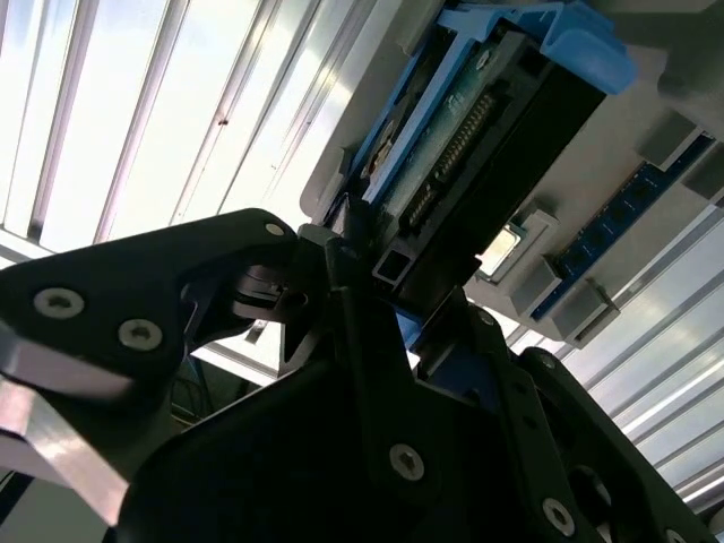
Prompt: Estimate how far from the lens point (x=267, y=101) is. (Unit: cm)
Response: 24.5 centimeters.

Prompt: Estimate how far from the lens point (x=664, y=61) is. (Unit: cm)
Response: 11.2 centimeters.

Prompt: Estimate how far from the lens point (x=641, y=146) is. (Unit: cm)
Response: 24.1 centimeters.

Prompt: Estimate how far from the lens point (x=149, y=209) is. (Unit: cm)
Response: 28.2 centimeters.

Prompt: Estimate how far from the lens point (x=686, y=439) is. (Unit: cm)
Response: 37.0 centimeters.

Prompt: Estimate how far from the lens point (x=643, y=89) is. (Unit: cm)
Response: 22.6 centimeters.

